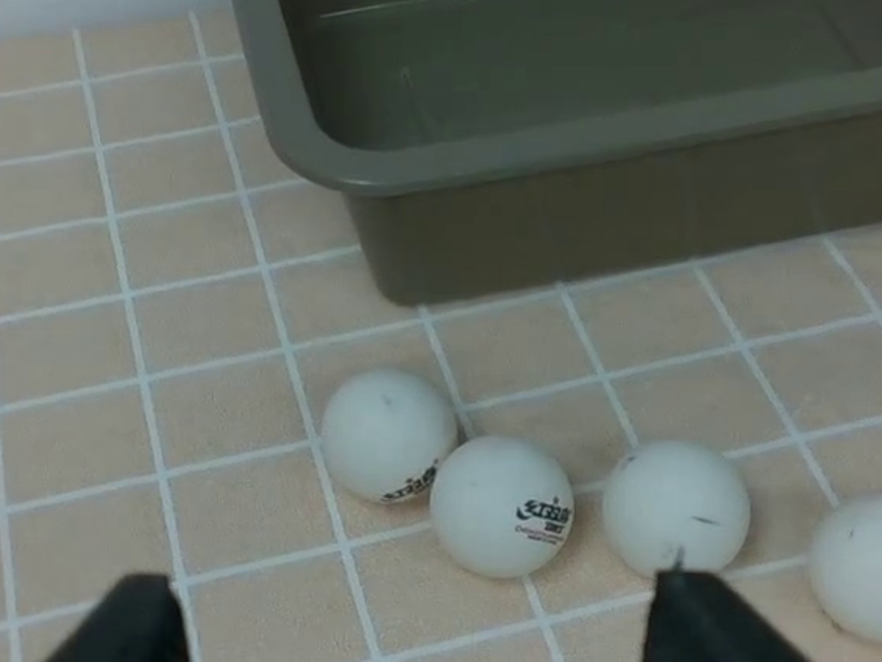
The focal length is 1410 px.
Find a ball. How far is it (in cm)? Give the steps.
Pixel: (498, 511)
Edges: (430, 508), (573, 508)
Size in the image = 573 - 430 = 143 px
True size ≈ 3.9 cm
Depth = focal length × true size / size in the image = 1410 × 3.9 / 143 = 38.5 cm
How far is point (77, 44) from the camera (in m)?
0.573
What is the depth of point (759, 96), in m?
0.401
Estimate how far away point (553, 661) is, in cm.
38.4
